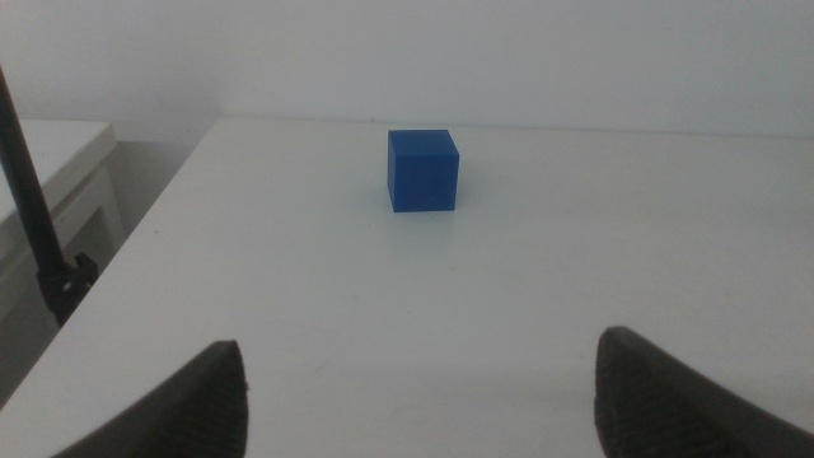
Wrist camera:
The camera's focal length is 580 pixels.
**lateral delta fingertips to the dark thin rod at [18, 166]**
28.5 cm to the left or so.

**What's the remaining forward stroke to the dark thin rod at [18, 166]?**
Something like 30.6 cm.

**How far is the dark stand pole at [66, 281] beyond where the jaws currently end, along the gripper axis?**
Roughly 32.1 cm.

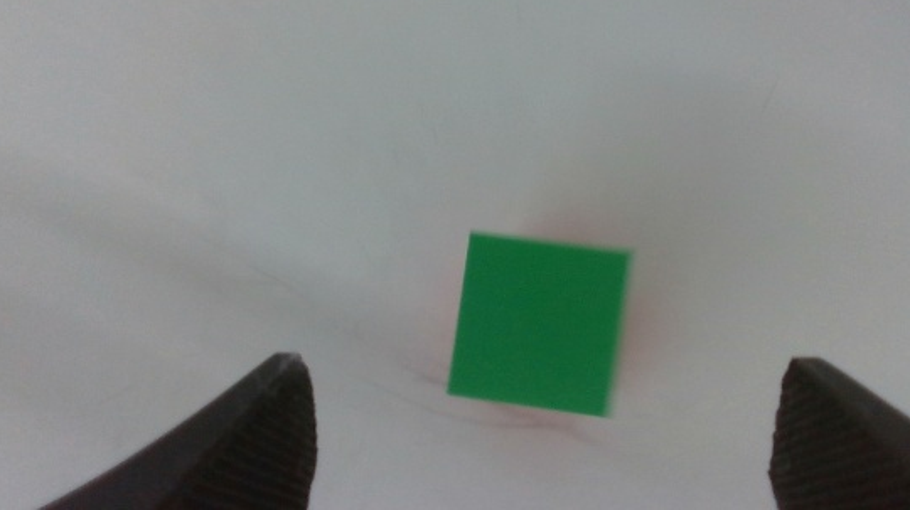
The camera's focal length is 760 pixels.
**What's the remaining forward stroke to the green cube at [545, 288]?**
Something like 10.9 cm.

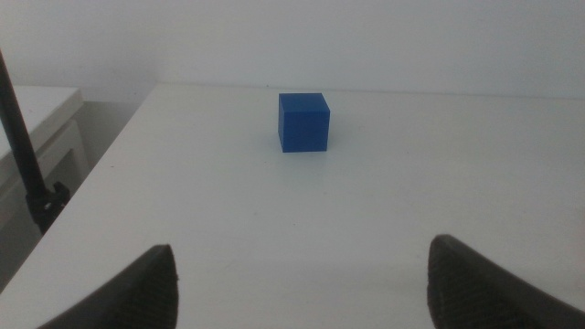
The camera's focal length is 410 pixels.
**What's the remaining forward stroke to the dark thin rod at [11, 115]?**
Something like 30.6 cm.

